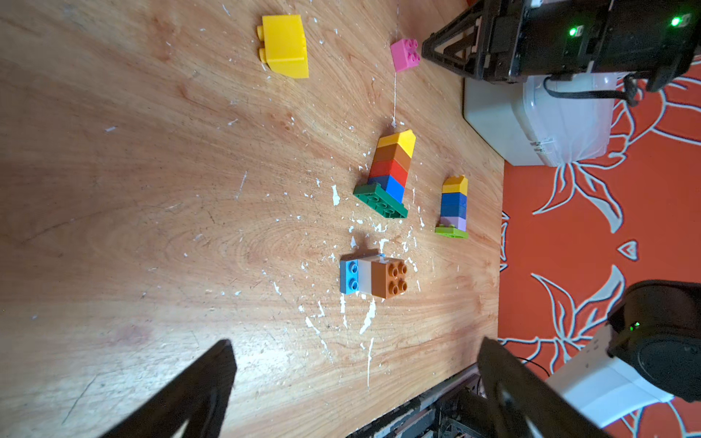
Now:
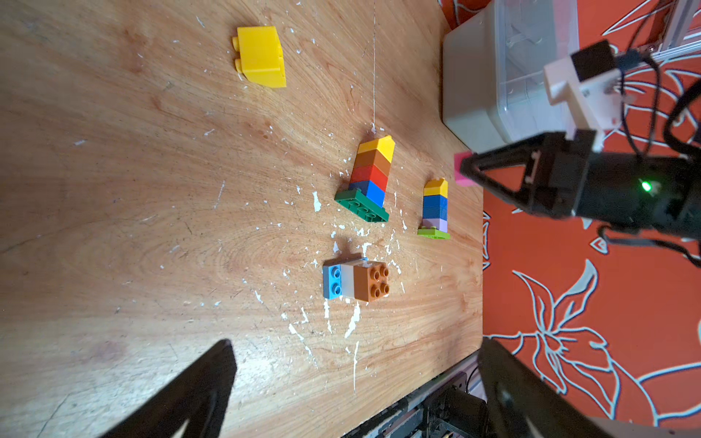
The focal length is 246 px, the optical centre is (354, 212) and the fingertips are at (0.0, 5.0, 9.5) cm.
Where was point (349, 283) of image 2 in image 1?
[366, 279]
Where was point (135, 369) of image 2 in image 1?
[159, 353]
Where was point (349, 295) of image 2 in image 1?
[365, 290]
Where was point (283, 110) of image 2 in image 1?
[305, 102]
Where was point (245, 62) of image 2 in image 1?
[269, 52]
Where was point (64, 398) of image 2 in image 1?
[93, 378]
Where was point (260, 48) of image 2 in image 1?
[284, 37]
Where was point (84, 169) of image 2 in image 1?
[114, 155]
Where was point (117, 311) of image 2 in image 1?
[142, 296]
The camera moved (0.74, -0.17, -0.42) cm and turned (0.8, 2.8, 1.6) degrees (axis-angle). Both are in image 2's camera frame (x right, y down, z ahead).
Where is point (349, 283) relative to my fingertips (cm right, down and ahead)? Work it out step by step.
Match in image 1: (366, 279)
Lens distortion: small
With the camera's turn undone = (366, 279) rotated by (-0.8, -2.8, -1.6) degrees = (356, 282)
Parallax in x = 356 - 349 = 7 px, too small to triangulate
Depth by eye ≈ 25.3 cm
Right of the camera ≈ -0.5 cm
Down from the camera ≈ 6.9 cm
From the fingertips = (right, down, depth) - fingertips = (-0.5, 6.9, 25.3) - (0.0, 5.0, 9.5) = (-0.5, 1.9, 15.8) cm
Would the fingertips close on that exact spot? no
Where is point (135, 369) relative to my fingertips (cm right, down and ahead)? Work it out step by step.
Match in image 1: (159, 353)
Lens distortion: small
With the camera's turn undone = (159, 353) rotated by (-0.8, -2.8, -1.6) degrees = (141, 369)
Parallax in x = 141 - 135 = 6 px, too small to triangulate
Depth by eye ≈ 14.6 cm
Right of the camera ≈ -13.1 cm
Down from the camera ≈ 8.8 cm
From the fingertips = (right, down, depth) - fingertips = (-13.1, 8.8, 14.6) - (0.0, 5.0, 9.5) = (-13.1, 3.8, 5.1) cm
Would the fingertips close on that exact spot? no
